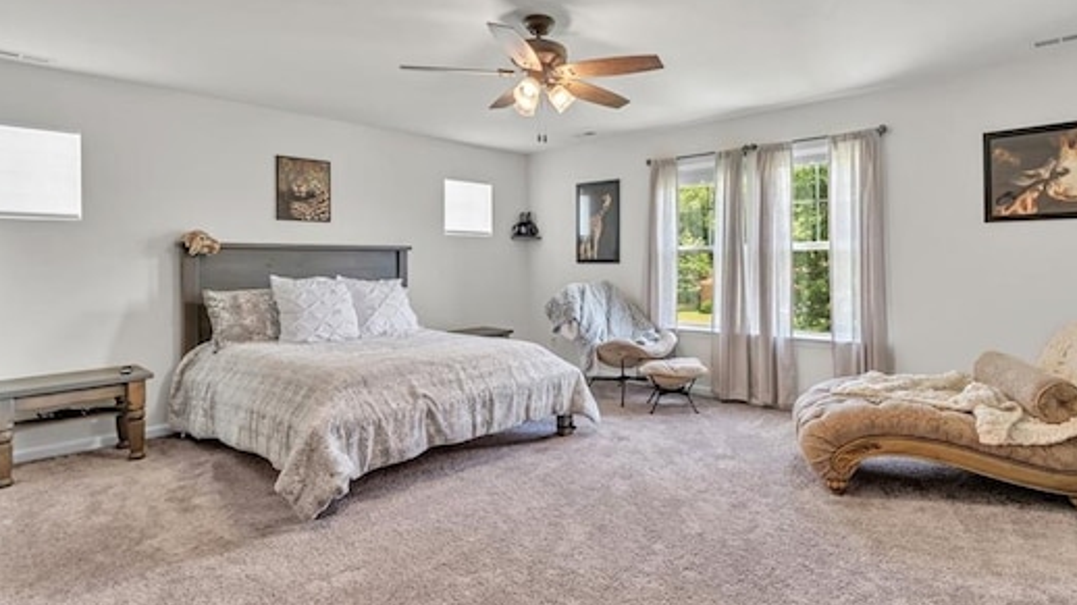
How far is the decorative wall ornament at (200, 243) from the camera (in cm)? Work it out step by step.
Opposite edges: (180, 245), (219, 242)
Real size ≈ 28.4 cm
Size in the image = √((219 − 180)² + (245 − 242)²) = 39 px
Focal length ≈ 610 px
Depth = focal length × real size / size in the image = 610 × 28.4 / 39 = 444.2 cm
